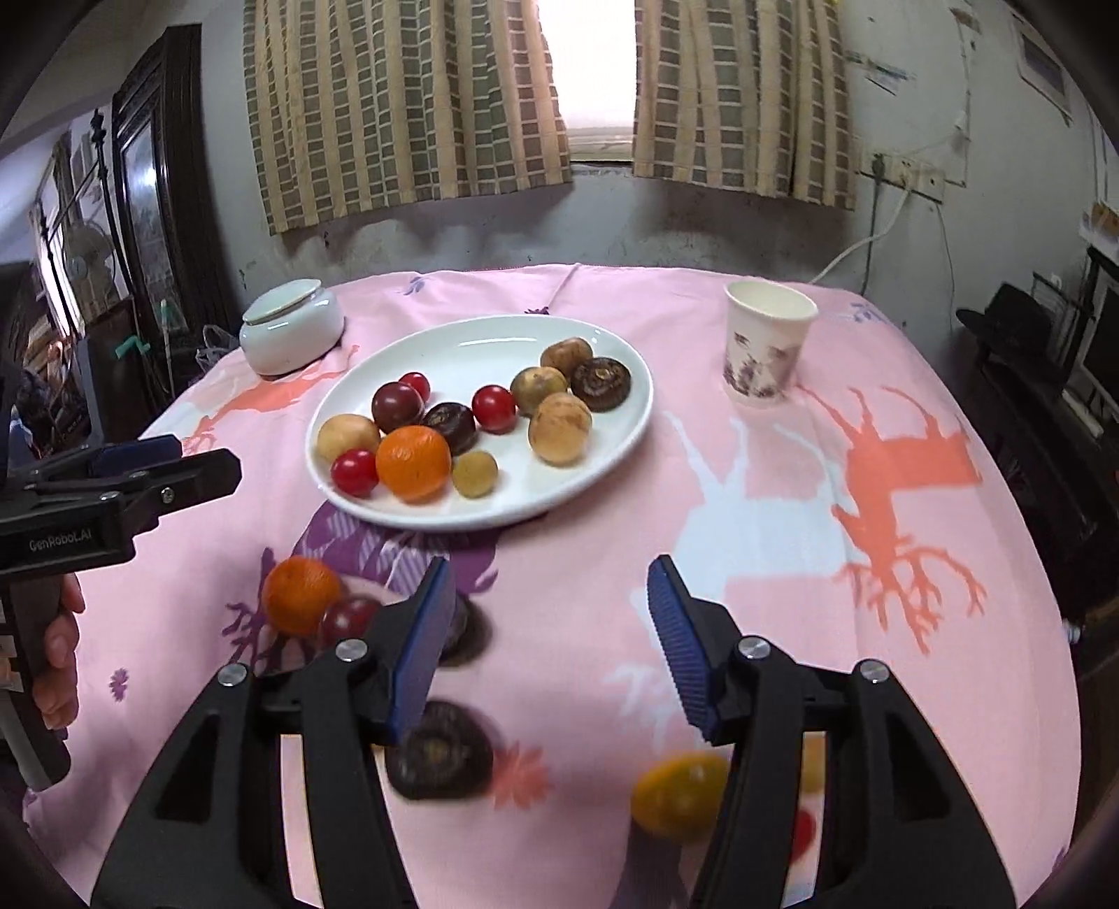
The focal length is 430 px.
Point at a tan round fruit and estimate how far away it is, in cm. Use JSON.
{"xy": [560, 438], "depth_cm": 26.0}
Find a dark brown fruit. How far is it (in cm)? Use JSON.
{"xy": [439, 750], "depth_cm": 13.6}
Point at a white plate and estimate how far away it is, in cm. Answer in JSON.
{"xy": [490, 350], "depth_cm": 38.3}
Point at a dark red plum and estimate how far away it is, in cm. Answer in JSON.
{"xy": [397, 408], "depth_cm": 28.6}
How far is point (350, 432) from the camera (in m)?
0.264
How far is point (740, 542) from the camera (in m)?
0.218
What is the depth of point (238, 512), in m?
0.267
